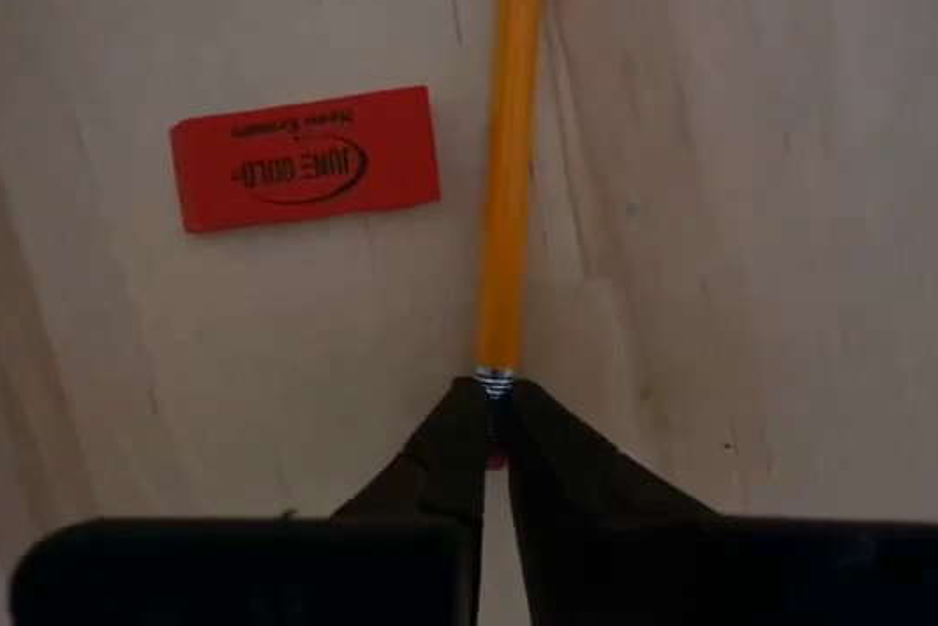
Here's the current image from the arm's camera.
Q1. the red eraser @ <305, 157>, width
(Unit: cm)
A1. approximately 1.8 centimeters

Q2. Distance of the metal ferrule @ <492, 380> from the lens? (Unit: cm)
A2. approximately 9.5 centimeters

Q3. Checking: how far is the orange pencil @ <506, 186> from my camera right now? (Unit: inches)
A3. approximately 3.5 inches

